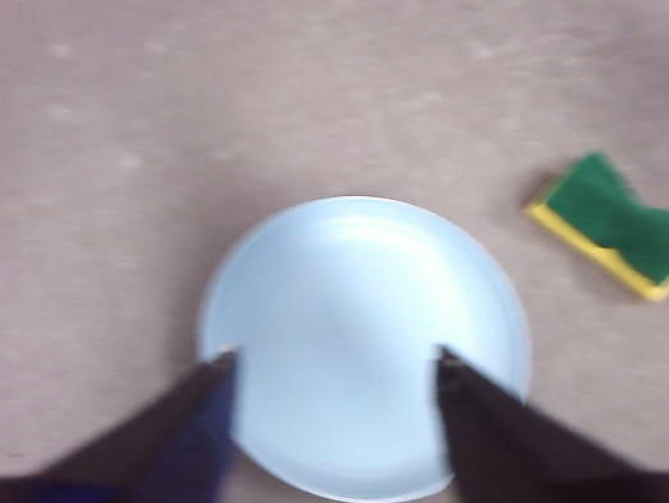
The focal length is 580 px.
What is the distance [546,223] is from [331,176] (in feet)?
0.546

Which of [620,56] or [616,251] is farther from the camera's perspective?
[620,56]

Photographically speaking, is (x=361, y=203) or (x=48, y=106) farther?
(x=48, y=106)

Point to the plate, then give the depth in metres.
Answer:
(358, 325), 0.388 metres

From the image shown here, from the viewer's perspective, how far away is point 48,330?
38.6cm

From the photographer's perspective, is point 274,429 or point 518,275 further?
point 518,275

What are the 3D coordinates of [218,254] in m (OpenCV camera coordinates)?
(-0.084, 0.002, 0.419)

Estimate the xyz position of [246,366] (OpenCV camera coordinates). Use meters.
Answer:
(-0.057, 0.074, 0.372)

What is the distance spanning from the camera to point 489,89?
1.664ft

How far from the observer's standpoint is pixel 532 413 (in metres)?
0.097

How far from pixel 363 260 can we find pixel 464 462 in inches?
11.99

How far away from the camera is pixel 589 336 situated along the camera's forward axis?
395mm

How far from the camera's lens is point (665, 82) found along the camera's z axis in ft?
1.701

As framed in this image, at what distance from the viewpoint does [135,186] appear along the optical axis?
0.447 meters

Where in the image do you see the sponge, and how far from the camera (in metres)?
(621, 223), 0.399 metres

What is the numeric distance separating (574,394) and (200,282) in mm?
261

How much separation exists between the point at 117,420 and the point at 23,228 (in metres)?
0.167

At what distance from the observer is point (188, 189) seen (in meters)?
0.446

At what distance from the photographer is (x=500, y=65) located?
0.522 metres
